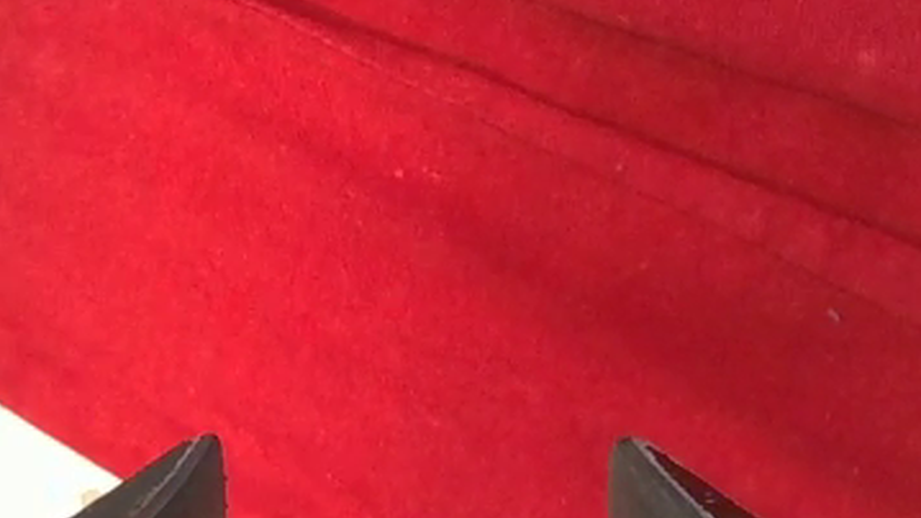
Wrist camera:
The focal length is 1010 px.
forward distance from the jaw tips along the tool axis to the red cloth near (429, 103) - 8.8 cm
